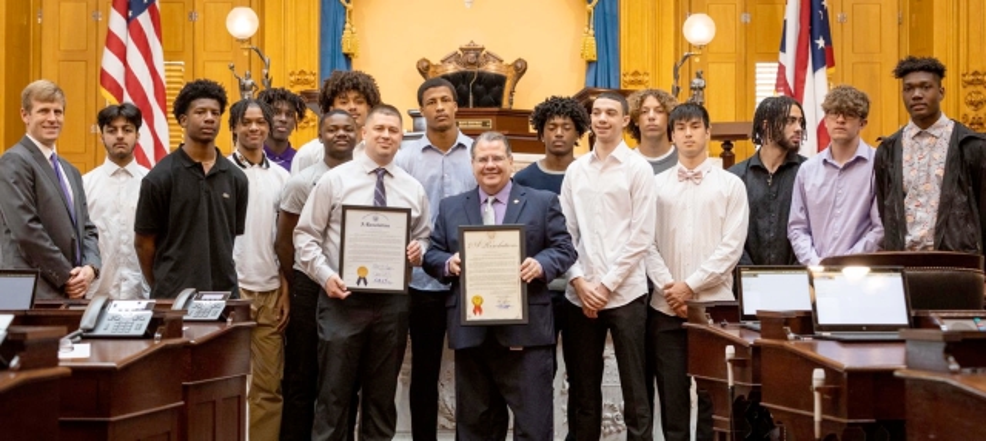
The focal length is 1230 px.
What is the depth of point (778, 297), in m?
5.328
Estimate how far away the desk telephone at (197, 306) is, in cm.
517.6
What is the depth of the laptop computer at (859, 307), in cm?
459.4
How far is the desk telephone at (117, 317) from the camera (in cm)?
448.0
